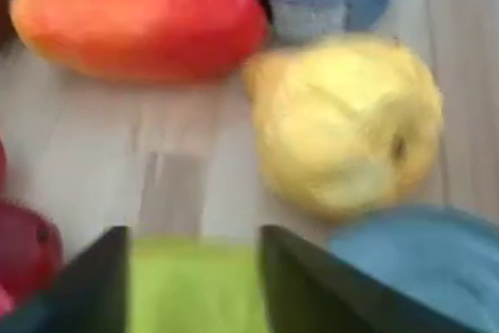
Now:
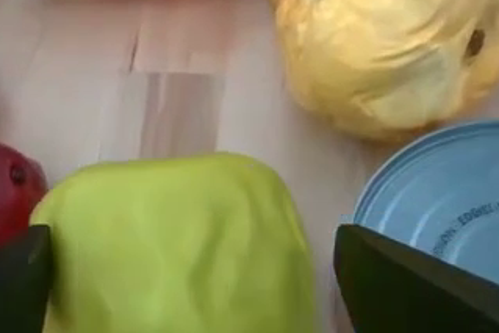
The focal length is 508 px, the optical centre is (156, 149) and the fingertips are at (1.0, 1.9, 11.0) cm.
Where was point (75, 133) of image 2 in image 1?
[85, 199]
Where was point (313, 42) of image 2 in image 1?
[278, 143]
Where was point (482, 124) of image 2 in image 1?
[403, 210]
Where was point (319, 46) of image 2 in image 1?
[283, 146]
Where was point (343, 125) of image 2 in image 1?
[301, 204]
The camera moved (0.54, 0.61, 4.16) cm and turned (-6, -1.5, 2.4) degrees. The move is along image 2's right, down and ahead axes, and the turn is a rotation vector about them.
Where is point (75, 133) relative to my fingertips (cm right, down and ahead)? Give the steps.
Match in image 1: (85, 199)
Lens distortion: small
Without the rotation = (85, 199) rotated by (6, 1.5, -2.4) degrees = (100, 148)
Disparity in x = 100 - 75 = 25 px
Pixels from centre = 100 - 156 = -56 px
Depth = (focal length * move right - pixels from centre * move ahead) / disparity = (508 * 0.54 - (-56) * 4.16) / 25 = (274.32 - (-232.96)) / 25 = 507.28 / 25 = 20.3 cm
Right of the camera = (x - centre x) * depth / focal length = (75 - 156) * 20.3 / 508 = -3.2 cm
Down from the camera = (y - centre y) * depth / focal length = (133 - 149) * 20.3 / 508 = -0.6 cm
From the fingertips = (right, down, depth) - fingertips = (-3.2, -0.6, 20.3) - (1.0, 1.9, 11.0) = (-4.2, -2.5, 9.3) cm
Would closing now pinch that exact spot? no
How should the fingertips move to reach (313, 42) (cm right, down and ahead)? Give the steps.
Match in image 1: (278, 143)
Lens distortion: small
Without the rotation = (278, 143) rotated by (6, 1.5, -2.4) degrees = (292, 84)
Disparity in y = 84 - 42 = 42 px
Pixels from centre = 84 - 149 = -65 px
Depth = (focal length * move down - pixels from centre * move ahead) / disparity = (508 * 0.61 - (-65) * 4.16) / 42 = (309.88 - (-270.4)) / 42 = 580.28 / 42 = 13.8 cm
Right of the camera = (x - centre x) * depth / focal length = (313 - 156) * 13.8 / 508 = 4.3 cm
Down from the camera = (y - centre y) * depth / focal length = (42 - 149) * 13.8 / 508 = -2.9 cm
From the fingertips = (right, down, depth) - fingertips = (4.3, -2.9, 13.8) - (1.0, 1.9, 11.0) = (3.3, -4.8, 2.8) cm
Would closing now pinch that exact spot? no
